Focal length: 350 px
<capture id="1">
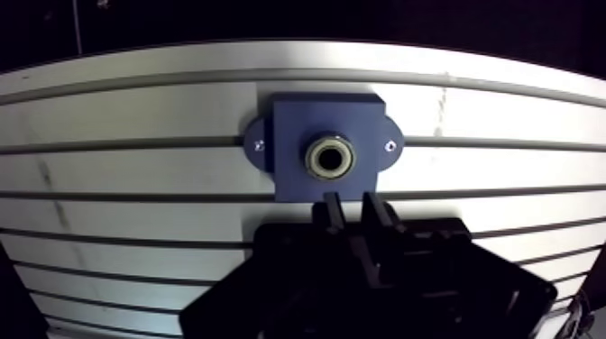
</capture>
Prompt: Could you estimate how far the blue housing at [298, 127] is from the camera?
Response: 228 mm

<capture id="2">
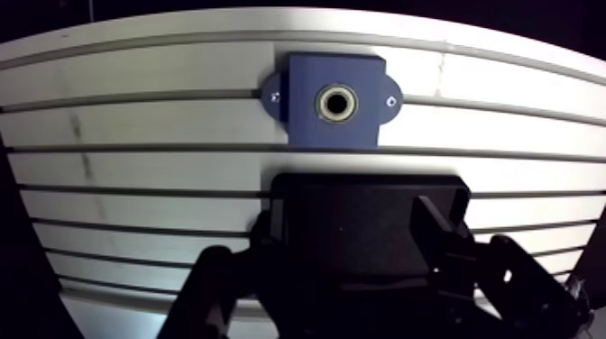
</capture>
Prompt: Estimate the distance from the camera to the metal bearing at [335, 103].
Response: 266 mm

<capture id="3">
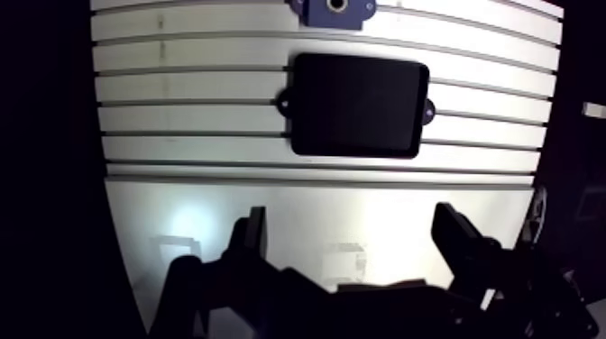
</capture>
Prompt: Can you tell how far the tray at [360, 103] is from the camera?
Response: 495 mm

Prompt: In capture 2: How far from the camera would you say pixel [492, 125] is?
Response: 297 mm

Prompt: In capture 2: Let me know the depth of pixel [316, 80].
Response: 257 mm

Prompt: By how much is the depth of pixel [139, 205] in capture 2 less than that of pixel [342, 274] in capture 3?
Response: 279 mm

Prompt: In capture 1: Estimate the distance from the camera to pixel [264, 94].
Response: 242 mm

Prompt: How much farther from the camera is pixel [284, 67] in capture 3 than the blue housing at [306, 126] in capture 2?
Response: 212 mm

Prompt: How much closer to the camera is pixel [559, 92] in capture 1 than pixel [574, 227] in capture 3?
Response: 1544 mm

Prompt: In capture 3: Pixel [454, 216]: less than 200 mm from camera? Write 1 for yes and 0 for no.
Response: 1

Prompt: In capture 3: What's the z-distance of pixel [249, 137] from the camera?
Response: 524 mm

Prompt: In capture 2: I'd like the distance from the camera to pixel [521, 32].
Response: 255 mm

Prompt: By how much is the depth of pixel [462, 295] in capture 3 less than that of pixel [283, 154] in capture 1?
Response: 147 mm

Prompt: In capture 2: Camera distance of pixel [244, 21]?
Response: 257 mm

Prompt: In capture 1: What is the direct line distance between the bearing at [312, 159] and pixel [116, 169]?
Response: 165 mm

